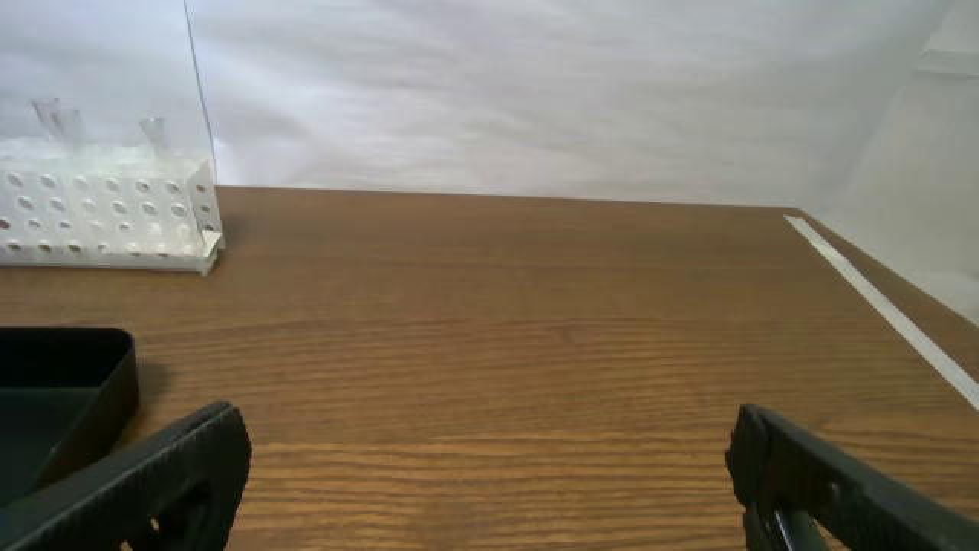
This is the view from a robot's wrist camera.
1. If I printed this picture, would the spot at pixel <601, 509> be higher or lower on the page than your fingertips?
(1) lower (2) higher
(1)
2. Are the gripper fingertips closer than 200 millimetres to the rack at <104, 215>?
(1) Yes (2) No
(2)
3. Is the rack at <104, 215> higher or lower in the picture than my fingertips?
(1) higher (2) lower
(1)
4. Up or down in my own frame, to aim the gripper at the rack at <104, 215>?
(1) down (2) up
(1)
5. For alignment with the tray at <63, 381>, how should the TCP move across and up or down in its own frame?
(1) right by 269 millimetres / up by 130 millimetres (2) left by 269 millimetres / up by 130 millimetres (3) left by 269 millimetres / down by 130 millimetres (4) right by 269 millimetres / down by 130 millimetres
(3)
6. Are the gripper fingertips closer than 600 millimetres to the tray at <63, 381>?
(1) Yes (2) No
(1)
